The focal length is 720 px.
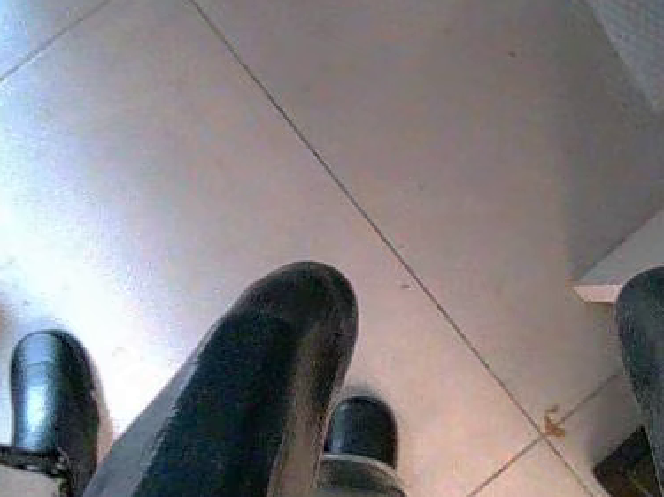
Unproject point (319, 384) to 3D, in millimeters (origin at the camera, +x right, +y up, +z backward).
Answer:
(-1, -16, -83)

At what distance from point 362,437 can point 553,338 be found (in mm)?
193

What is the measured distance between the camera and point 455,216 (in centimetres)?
65.1

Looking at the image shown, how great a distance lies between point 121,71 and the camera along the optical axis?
682mm

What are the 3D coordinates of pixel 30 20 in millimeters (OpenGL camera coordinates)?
(-274, 211, -693)

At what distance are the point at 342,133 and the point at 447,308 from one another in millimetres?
187

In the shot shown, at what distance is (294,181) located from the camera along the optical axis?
663 millimetres

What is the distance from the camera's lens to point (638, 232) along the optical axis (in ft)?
2.042

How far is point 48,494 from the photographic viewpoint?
1.844ft

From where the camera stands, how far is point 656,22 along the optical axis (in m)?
0.632

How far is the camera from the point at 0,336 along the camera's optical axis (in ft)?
2.255

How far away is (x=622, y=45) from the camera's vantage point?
63.6 cm

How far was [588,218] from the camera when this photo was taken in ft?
2.092

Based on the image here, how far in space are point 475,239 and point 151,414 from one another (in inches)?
23.64

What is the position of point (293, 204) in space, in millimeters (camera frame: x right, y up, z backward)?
(-33, 41, -663)

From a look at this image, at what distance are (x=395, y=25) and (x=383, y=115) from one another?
86 millimetres

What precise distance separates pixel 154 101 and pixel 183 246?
0.136m

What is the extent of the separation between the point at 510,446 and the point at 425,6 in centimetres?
41.4
